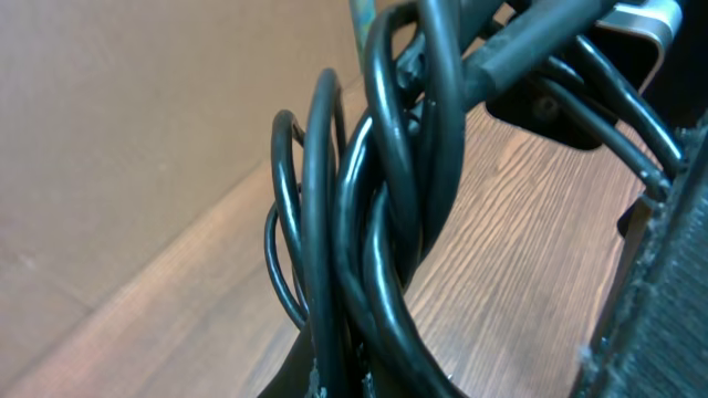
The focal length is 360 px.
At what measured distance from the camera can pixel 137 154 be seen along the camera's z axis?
1.591 feet

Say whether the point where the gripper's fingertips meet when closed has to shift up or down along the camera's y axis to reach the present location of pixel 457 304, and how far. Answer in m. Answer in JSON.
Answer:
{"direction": "down", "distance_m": 0.084}

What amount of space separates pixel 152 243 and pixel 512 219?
51.7 centimetres

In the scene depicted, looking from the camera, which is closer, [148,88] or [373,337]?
[373,337]

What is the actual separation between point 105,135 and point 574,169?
2.046ft

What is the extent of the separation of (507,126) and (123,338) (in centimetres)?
63.9

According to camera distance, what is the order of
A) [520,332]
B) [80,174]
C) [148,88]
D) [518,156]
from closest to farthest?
[520,332] < [80,174] < [148,88] < [518,156]

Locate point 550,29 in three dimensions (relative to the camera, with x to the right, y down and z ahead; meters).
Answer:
(0.038, -0.033, 0.070)

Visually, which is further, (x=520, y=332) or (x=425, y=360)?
(x=520, y=332)

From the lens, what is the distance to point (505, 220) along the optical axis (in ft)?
1.526

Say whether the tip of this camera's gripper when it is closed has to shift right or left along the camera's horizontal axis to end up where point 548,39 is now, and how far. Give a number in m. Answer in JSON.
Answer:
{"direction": "right", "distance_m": 0.039}

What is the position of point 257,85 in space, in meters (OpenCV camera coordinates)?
(-0.165, -0.191, 0.603)

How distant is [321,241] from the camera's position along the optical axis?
0.230 feet

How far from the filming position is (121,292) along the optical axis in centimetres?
51.1

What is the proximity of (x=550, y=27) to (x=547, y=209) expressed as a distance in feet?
1.475

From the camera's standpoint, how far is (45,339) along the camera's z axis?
1.524ft

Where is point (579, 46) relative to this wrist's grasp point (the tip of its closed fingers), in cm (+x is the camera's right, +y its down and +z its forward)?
(6.2, -7.5, 0.2)

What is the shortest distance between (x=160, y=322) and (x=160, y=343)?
0.101ft

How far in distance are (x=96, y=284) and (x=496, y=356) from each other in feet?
1.702

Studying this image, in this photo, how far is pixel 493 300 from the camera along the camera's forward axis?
396mm

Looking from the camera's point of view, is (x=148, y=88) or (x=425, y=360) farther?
(x=148, y=88)

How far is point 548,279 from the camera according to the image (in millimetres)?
399

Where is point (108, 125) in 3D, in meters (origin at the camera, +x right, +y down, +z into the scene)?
(-0.308, -0.093, 0.446)

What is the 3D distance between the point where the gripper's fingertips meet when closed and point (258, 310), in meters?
0.385

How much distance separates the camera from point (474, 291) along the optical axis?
40.8 centimetres

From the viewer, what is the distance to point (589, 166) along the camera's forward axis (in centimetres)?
49.8

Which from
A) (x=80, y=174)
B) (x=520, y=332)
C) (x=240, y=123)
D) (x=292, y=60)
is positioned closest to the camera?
(x=520, y=332)
